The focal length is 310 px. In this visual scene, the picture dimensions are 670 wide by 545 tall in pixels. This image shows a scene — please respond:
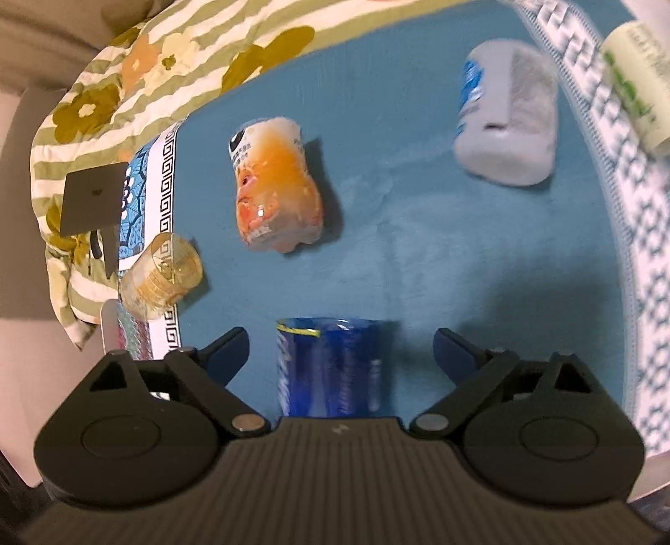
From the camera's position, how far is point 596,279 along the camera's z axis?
0.15 meters

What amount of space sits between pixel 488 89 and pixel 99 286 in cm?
101.1

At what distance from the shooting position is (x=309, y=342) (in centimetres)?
15.1

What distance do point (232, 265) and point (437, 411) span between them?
23.7cm

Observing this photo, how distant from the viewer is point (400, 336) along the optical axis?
0.20 metres

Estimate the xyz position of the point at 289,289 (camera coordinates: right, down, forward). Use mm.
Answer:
(-38, 23, 239)

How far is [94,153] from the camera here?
0.76 metres

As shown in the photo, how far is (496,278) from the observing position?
17.9 centimetres

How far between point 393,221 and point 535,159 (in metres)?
0.10

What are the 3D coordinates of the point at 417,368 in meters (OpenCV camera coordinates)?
(0.052, 0.072, 0.195)

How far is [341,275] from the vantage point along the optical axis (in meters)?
0.22

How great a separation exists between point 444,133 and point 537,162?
0.264 ft

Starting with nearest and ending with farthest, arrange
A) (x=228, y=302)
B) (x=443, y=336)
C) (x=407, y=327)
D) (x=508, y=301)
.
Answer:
1. (x=443, y=336)
2. (x=508, y=301)
3. (x=407, y=327)
4. (x=228, y=302)

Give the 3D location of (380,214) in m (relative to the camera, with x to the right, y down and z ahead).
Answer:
(0.029, -0.031, 0.214)

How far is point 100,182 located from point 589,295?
3.203ft

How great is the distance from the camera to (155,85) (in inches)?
27.18

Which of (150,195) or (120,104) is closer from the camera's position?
(150,195)

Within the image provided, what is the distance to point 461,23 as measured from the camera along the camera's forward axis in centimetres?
19.4

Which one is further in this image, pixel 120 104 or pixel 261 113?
pixel 120 104

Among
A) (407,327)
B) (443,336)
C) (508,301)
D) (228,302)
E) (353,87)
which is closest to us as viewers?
(443,336)

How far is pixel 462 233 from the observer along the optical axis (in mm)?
190

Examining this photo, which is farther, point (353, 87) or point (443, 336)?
point (353, 87)

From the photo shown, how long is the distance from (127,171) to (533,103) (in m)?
0.48
